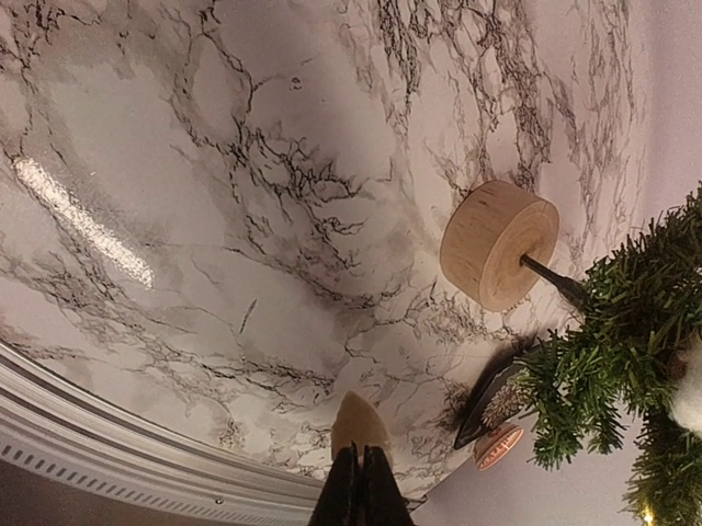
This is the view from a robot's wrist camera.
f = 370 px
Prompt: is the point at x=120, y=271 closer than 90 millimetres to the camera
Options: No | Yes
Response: No

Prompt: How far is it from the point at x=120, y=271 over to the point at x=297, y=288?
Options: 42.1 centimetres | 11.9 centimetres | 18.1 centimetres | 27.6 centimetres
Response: 11.9 centimetres

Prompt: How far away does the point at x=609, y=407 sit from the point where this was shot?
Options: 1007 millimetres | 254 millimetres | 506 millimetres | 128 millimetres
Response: 254 millimetres

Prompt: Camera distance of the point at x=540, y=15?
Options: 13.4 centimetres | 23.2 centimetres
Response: 23.2 centimetres

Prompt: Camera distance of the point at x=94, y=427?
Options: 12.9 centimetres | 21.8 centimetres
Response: 21.8 centimetres

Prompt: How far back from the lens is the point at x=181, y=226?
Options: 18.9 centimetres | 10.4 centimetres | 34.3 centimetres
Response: 18.9 centimetres

